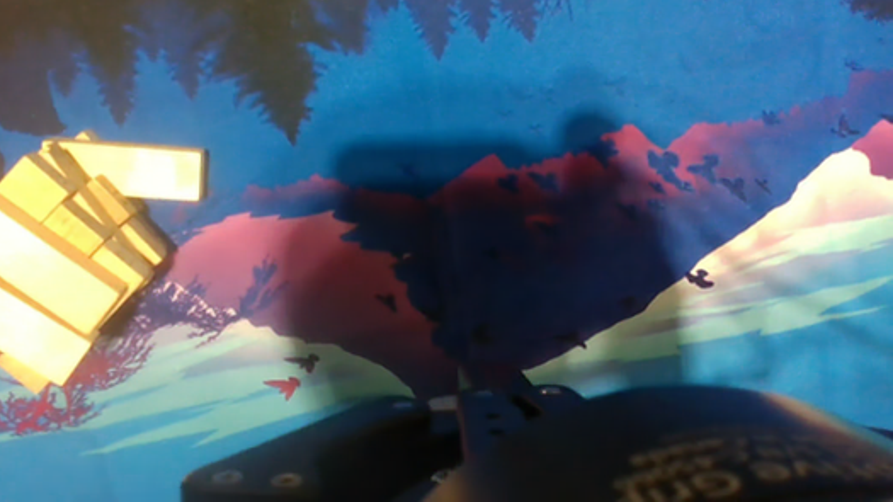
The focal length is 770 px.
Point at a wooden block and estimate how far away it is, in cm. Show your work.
Position in the image: (21, 252)
Opposite edges: (13, 286), (51, 231)
Apparent size = √((51 − 13)² + (286 − 231)²) = 67 px
Real size ≈ 2.8 cm
Depth = focal length × real size / apparent size = 770 × 2.8 / 67 = 32.2 cm
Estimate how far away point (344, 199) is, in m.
0.419
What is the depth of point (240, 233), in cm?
42.0
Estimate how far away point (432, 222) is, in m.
0.423
